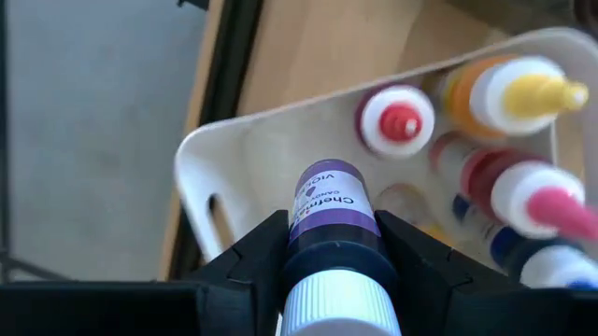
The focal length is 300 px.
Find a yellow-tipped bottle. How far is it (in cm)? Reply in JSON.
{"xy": [523, 93], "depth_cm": 10.3}
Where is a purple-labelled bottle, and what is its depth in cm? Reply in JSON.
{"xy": [333, 245], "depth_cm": 7.2}
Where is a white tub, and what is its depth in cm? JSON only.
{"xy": [245, 140], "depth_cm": 22.7}
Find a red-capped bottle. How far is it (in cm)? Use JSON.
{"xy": [400, 121], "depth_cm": 14.0}
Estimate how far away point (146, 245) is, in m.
1.04
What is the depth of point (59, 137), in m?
1.00
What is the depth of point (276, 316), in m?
0.08
